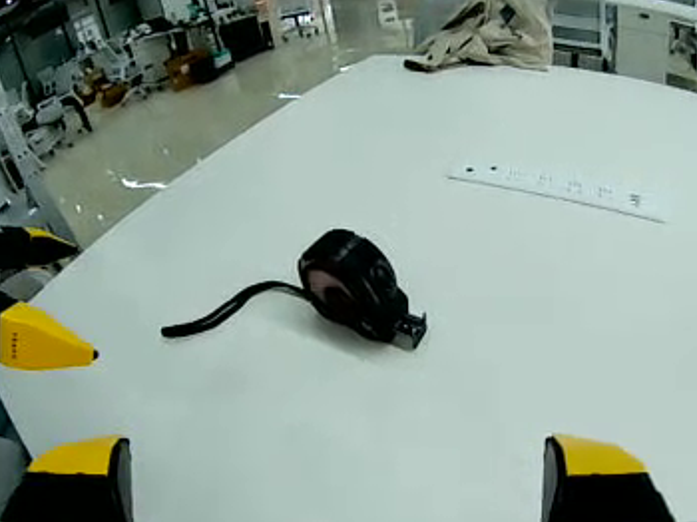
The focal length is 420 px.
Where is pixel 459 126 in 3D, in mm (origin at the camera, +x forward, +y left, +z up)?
(663, -186, 224)

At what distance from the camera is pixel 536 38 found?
88.9cm

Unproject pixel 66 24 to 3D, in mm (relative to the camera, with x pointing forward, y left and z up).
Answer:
(4288, 4000, 3319)

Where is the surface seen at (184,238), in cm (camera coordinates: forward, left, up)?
(54.6, 22.5, 3.0)

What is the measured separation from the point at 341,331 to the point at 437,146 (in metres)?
0.37

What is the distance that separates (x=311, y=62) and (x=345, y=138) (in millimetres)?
3745

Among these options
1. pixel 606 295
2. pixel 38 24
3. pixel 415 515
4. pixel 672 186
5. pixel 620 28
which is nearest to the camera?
pixel 415 515

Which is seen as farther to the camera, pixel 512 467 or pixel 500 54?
pixel 500 54

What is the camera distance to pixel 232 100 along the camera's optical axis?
3.45m

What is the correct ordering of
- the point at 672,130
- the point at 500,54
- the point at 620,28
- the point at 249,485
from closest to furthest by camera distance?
1. the point at 249,485
2. the point at 672,130
3. the point at 500,54
4. the point at 620,28

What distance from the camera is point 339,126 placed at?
0.74 m

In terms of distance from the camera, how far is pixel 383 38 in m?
4.26

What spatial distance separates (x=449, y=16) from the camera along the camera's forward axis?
1.09 metres

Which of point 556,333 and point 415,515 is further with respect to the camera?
point 556,333

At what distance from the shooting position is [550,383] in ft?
0.98

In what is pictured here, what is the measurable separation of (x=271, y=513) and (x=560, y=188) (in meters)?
0.48

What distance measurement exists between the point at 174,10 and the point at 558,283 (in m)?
5.96

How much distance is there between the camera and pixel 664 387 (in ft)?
0.87

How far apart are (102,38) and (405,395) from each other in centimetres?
629.5

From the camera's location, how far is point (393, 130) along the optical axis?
68.8 centimetres

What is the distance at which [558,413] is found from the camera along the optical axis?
27.7 centimetres

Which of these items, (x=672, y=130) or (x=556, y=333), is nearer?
(x=556, y=333)

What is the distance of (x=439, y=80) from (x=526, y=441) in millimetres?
803
